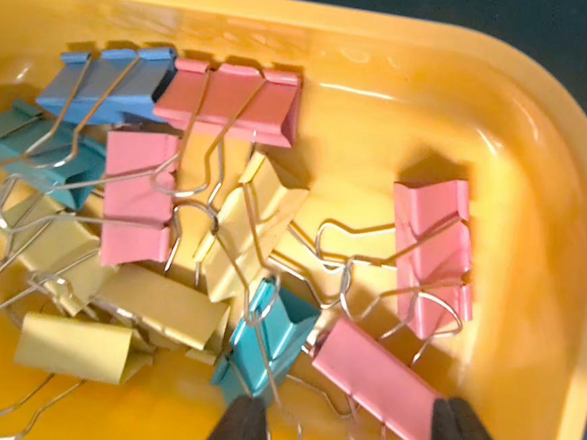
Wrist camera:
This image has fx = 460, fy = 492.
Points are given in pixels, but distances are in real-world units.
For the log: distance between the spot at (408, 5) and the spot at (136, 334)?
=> 16.6 centimetres
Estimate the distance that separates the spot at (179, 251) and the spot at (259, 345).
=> 5.3 centimetres
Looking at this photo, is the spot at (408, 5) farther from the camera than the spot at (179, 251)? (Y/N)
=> N
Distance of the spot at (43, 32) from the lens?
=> 18.8 centimetres
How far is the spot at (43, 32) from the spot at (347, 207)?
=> 14.1 centimetres
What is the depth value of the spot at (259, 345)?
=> 18.8 centimetres
